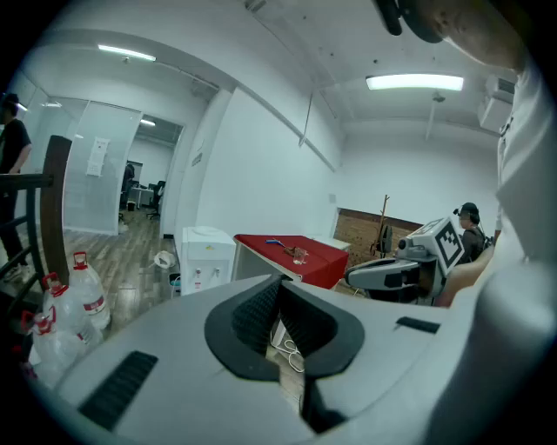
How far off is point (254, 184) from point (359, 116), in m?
Around 2.53 m.
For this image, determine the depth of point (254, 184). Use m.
Around 1.29 m.
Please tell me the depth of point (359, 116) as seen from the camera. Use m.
Around 1.91 m.
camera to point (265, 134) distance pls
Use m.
Around 1.24 m.
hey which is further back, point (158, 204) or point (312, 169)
Point (158, 204).
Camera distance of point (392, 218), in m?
Around 1.90 m.
